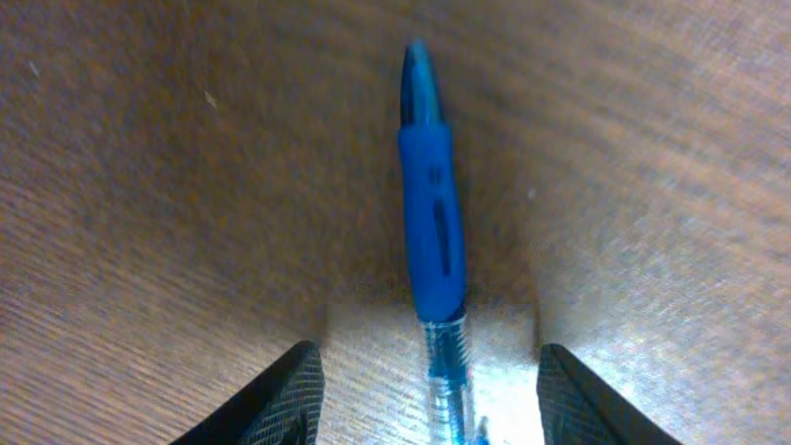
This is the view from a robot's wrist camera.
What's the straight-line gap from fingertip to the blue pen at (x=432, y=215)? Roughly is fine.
3 centimetres
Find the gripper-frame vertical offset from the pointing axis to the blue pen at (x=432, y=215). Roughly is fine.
up: 3 centimetres
